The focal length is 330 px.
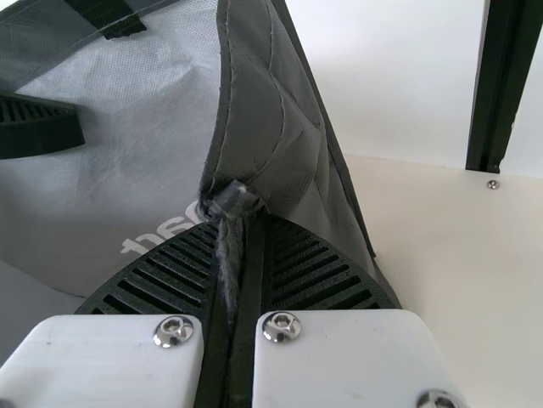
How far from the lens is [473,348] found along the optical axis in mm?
350

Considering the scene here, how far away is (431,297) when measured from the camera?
0.39 m

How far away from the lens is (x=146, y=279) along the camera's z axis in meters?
0.09

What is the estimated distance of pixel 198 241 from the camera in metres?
0.10

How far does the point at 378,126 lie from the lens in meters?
0.47

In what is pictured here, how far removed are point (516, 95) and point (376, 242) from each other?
22.7 centimetres

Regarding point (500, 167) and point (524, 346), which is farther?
point (500, 167)

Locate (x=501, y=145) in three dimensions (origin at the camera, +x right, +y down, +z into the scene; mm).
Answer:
(277, -69, 399)

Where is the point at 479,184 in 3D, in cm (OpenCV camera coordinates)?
(27.6, -2.5, 44.0)

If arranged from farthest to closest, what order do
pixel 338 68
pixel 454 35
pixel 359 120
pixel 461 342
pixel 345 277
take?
pixel 359 120
pixel 338 68
pixel 461 342
pixel 454 35
pixel 345 277

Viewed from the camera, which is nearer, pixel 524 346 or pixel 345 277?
pixel 345 277

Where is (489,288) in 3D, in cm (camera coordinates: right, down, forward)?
(24.7, 9.6, 37.3)

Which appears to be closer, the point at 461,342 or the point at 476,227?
the point at 461,342

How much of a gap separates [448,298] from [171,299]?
0.39 metres

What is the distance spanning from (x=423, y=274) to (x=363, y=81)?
9.77 inches

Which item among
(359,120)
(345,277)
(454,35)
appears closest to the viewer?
(345,277)

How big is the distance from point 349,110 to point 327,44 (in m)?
0.10

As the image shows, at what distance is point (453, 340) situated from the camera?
360 millimetres

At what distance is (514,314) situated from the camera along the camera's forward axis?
0.35 meters

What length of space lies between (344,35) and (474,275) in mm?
313

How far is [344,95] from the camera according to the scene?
443mm

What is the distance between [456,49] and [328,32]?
0.13 metres

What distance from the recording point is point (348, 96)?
1.451ft
